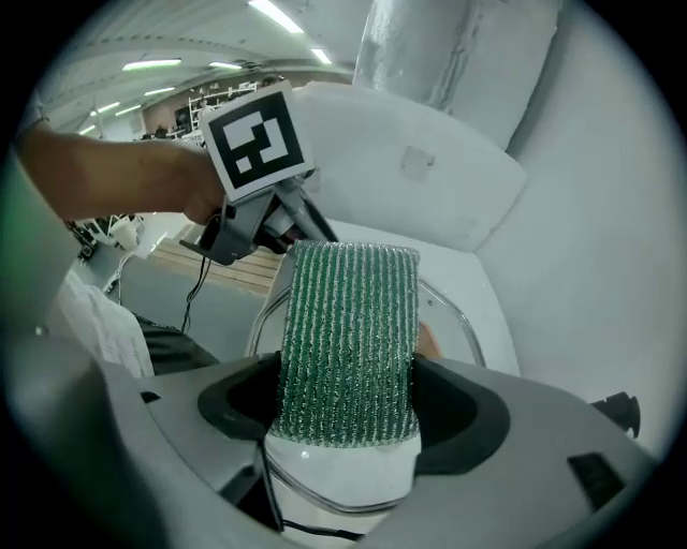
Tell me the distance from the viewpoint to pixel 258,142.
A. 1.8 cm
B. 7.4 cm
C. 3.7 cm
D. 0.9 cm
B

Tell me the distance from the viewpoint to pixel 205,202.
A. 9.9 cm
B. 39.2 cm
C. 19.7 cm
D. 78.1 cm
A

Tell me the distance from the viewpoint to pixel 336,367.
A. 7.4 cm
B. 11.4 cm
A

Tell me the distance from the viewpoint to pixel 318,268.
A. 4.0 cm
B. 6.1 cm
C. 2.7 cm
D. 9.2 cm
D

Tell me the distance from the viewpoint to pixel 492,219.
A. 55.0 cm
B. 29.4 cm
B

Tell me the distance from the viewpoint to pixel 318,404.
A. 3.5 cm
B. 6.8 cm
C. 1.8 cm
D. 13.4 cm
B

